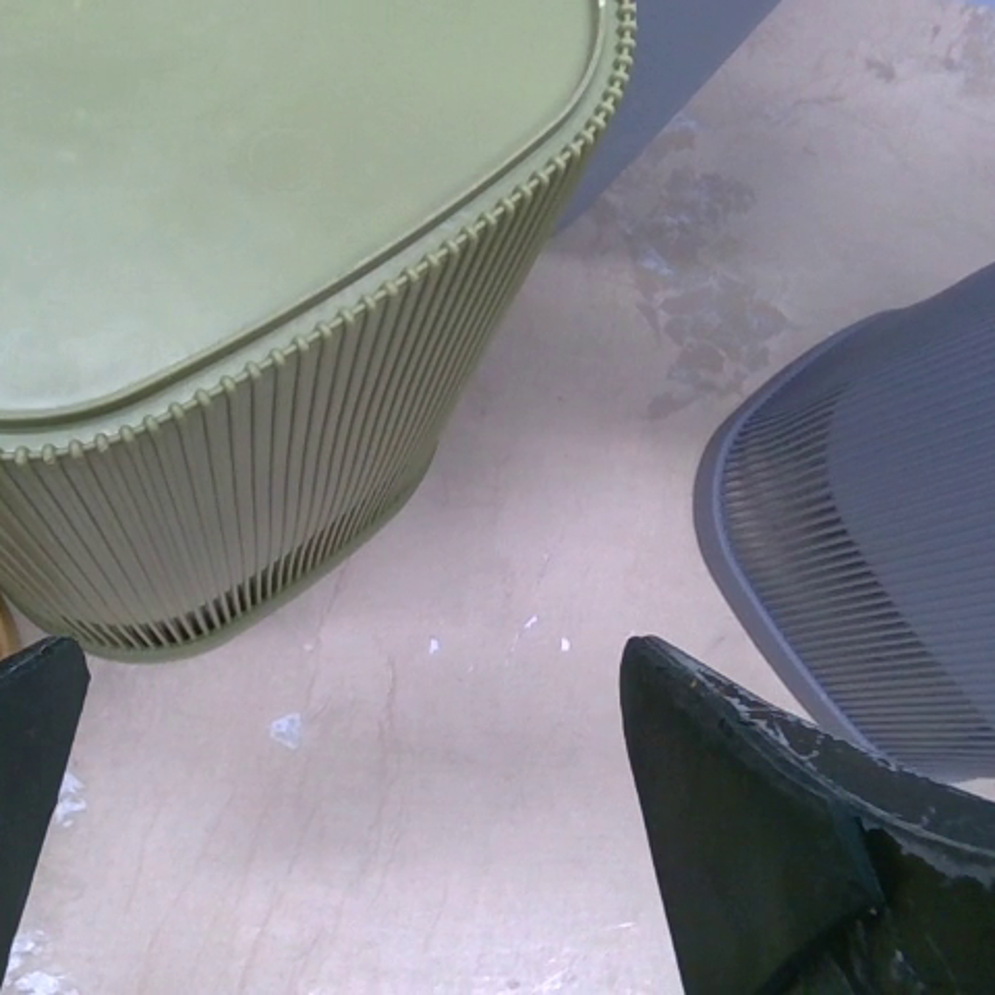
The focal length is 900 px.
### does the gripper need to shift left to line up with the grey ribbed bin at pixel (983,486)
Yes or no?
No.

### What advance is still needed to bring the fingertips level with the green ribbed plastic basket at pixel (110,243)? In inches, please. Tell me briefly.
I'd say 2.5 inches.

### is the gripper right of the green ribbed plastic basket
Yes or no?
Yes.

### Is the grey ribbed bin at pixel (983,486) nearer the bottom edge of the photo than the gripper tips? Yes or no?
No.

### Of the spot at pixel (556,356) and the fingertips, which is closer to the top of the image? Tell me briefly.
The spot at pixel (556,356) is closer to the top edge than the fingertips.

